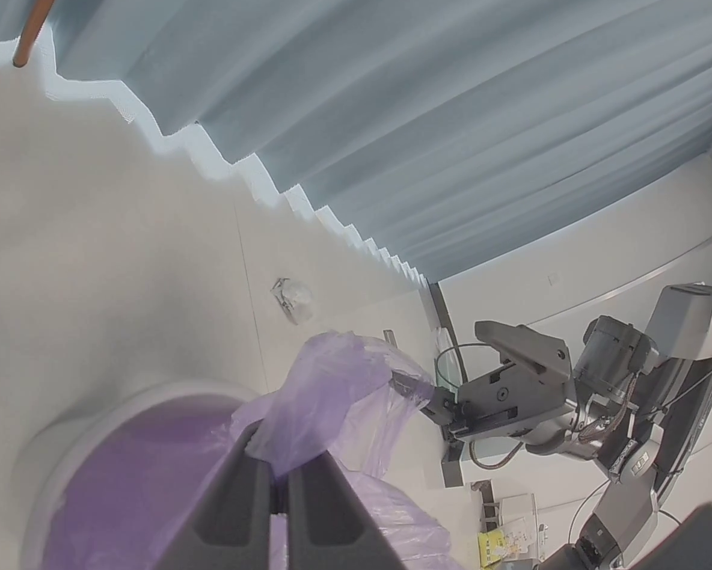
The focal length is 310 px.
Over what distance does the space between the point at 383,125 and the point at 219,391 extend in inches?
28.00

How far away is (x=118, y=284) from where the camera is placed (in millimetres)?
353

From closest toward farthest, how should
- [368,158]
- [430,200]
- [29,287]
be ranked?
[29,287] < [368,158] < [430,200]

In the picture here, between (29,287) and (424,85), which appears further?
(424,85)

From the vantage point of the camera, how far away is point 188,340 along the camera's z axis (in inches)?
17.41

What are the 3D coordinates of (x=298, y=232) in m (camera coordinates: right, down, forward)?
(-0.168, -0.157, 0.917)

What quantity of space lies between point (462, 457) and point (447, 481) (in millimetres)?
139

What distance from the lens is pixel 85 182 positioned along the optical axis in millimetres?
334

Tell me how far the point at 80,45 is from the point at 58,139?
15.7 centimetres

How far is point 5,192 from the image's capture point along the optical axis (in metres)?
0.22

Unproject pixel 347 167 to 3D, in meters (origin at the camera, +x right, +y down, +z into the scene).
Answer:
(-0.017, -0.358, 0.928)

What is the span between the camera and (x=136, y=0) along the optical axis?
0.26 meters

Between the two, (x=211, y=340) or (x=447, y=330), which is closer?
(x=211, y=340)

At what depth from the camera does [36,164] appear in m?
0.26

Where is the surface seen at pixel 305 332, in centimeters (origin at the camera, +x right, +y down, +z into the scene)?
(-12.3, 11.9, 77.1)

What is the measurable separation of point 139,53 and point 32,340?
0.52 metres

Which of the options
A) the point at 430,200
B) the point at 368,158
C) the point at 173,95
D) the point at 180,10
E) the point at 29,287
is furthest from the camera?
the point at 430,200

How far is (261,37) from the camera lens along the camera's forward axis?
1.264 feet

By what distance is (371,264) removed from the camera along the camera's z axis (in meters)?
1.46

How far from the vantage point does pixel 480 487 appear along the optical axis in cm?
238.5

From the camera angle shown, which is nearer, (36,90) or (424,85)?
(36,90)

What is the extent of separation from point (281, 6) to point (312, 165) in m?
0.43

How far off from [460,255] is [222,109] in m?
1.92
